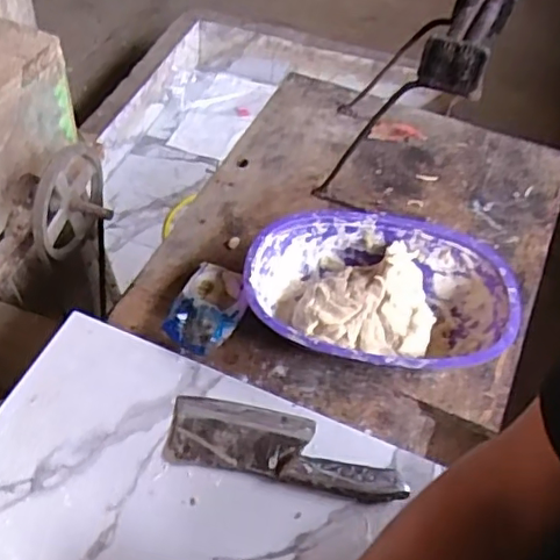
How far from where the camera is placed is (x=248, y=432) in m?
0.698

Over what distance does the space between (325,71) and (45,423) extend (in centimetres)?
210.1

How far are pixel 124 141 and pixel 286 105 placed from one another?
126.7 centimetres

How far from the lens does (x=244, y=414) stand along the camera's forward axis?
719 millimetres

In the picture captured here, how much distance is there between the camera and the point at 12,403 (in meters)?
0.701

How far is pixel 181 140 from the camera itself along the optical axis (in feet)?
7.858

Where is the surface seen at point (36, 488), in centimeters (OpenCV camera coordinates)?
(-25.1, 21.5, 64.6)

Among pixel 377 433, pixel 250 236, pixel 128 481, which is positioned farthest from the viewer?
pixel 250 236

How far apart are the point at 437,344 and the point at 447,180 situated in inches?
11.98

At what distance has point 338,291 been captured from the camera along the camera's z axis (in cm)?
79.9

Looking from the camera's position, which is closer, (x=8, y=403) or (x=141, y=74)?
(x=8, y=403)

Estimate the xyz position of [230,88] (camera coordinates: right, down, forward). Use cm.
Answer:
(-19.2, -72.6, 252.9)

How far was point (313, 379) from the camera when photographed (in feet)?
2.524

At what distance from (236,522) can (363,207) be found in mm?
508

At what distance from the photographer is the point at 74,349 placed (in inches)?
29.76

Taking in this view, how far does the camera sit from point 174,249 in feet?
2.930

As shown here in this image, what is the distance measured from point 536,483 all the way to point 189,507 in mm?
374

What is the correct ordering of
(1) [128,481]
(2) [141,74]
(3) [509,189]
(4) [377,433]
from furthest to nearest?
1. (2) [141,74]
2. (3) [509,189]
3. (4) [377,433]
4. (1) [128,481]

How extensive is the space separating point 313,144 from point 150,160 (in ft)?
4.503

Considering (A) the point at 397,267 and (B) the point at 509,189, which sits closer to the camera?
(A) the point at 397,267

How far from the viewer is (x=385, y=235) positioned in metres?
0.862

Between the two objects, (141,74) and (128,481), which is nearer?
(128,481)

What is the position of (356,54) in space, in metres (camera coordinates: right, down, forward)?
(0.260, -0.791, 2.389)
